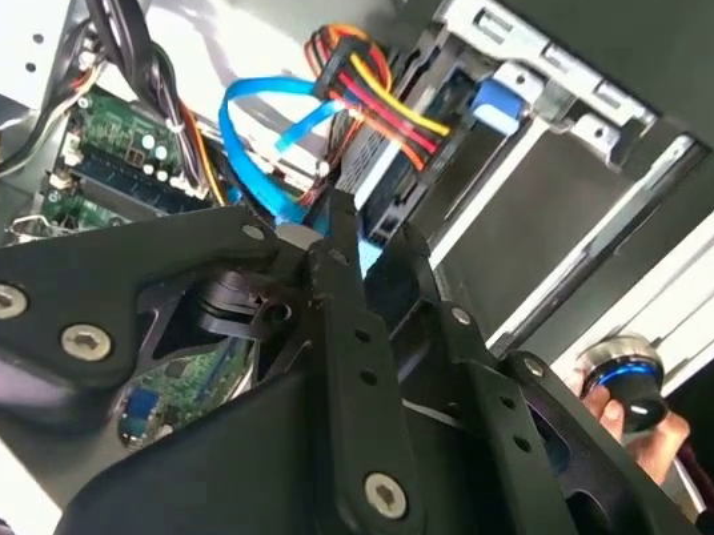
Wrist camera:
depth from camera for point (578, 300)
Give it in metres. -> 0.209 metres from the camera.
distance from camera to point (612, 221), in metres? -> 0.199 metres or so.
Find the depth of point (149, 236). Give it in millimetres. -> Roughly 91 millimetres from the viewpoint.
